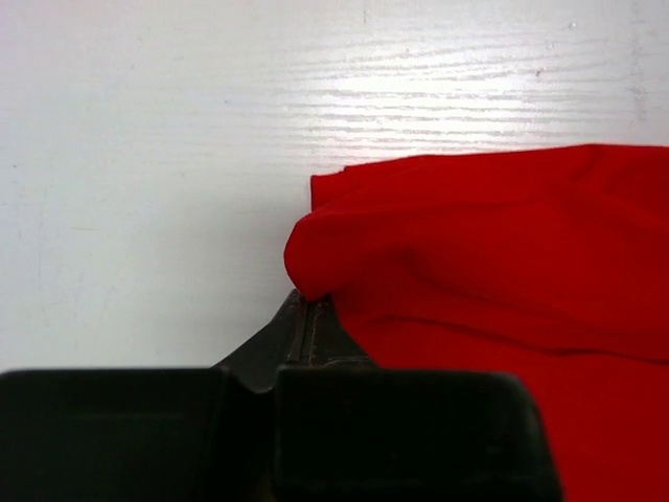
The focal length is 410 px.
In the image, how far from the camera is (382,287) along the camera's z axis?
0.587ft

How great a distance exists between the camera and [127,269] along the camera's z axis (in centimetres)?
20.3

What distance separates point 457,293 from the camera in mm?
178

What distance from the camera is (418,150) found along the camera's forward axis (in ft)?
0.58

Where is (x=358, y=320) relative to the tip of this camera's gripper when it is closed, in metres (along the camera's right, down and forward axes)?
(0.019, 0.013, 0.035)

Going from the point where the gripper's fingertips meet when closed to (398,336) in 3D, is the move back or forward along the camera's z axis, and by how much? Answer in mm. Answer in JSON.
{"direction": "forward", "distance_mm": 39}

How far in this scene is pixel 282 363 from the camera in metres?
0.08

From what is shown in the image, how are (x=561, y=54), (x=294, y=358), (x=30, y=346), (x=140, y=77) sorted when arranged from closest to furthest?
1. (x=294, y=358)
2. (x=561, y=54)
3. (x=140, y=77)
4. (x=30, y=346)

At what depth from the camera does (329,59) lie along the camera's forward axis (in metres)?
0.17

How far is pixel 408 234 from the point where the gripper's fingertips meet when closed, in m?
0.05

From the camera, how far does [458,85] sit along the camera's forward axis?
171mm

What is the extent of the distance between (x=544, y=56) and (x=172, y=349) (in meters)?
0.21

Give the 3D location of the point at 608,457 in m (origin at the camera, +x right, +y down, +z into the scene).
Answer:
(0.129, 0.092, 0.185)

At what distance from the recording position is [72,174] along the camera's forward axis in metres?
0.20

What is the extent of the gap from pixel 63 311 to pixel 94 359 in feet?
0.10

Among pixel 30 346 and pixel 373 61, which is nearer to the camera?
pixel 373 61

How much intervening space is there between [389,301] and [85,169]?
15.7cm

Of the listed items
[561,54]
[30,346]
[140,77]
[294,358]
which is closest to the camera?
[294,358]

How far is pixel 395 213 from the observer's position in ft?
0.56

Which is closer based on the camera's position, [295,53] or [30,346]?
[295,53]

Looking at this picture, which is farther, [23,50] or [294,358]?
[23,50]

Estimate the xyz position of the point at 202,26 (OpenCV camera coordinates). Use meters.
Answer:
(-0.055, -0.100, 0.178)

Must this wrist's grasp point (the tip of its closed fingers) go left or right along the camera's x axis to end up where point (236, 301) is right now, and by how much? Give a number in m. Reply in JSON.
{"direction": "left", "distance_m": 0.038}

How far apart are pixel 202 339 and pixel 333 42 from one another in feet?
0.50

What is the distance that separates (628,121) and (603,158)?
0.73 inches

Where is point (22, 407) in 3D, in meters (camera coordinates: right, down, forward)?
(-0.025, 0.012, 0.033)

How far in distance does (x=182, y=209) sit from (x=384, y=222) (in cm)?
9.5
